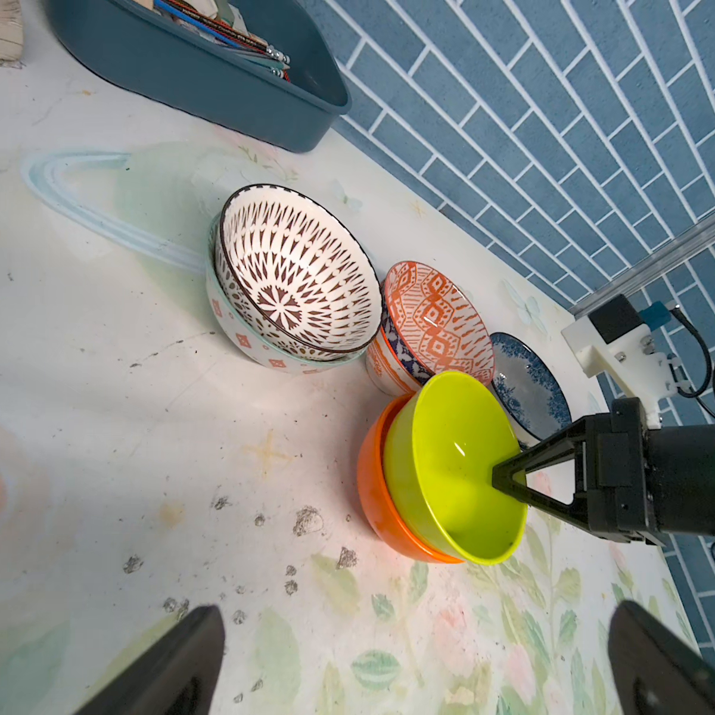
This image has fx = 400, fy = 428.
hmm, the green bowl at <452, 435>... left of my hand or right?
right

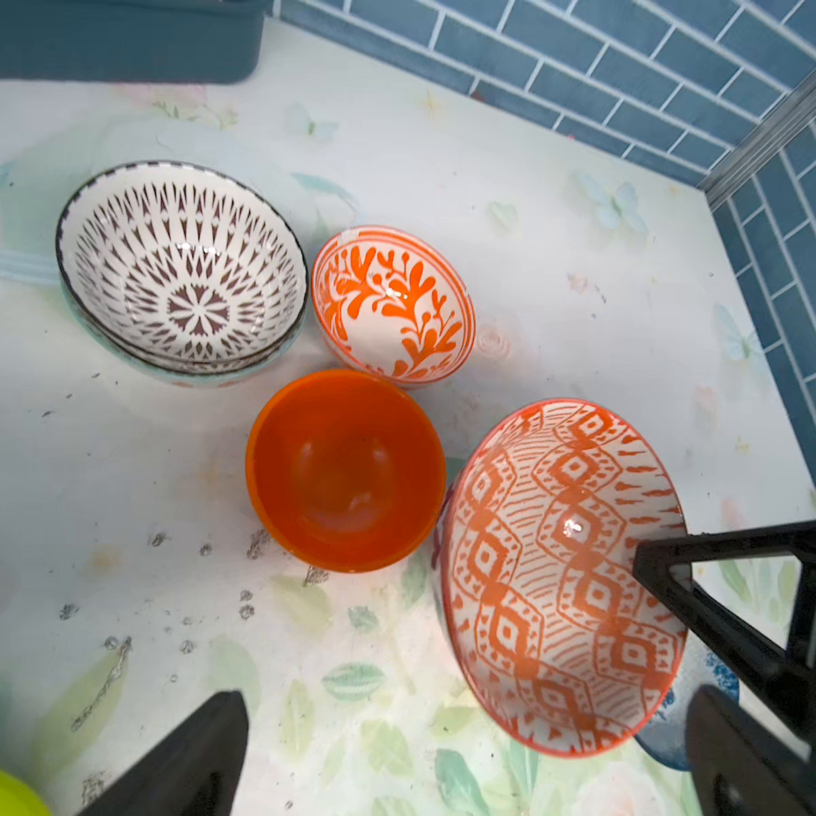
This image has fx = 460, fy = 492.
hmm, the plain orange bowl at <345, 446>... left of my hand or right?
left

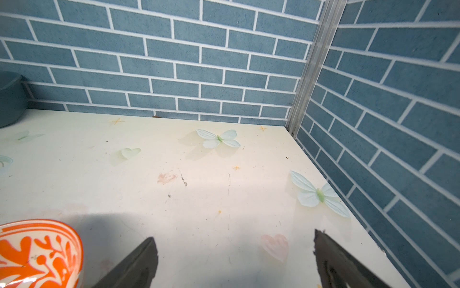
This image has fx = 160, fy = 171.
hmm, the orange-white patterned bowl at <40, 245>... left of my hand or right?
left

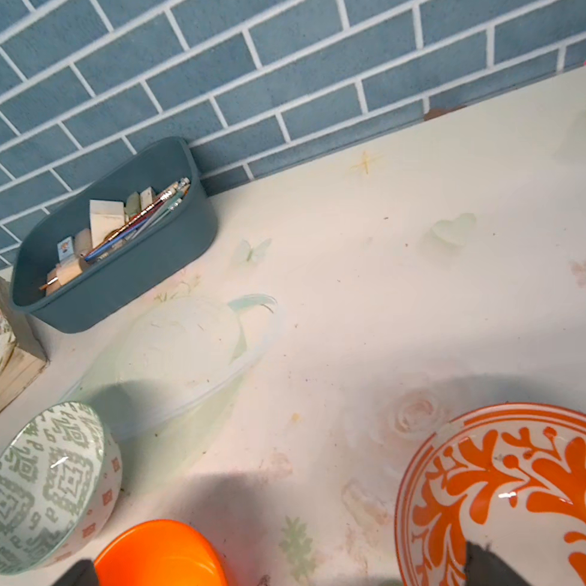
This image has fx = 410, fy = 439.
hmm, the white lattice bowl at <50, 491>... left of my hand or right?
left

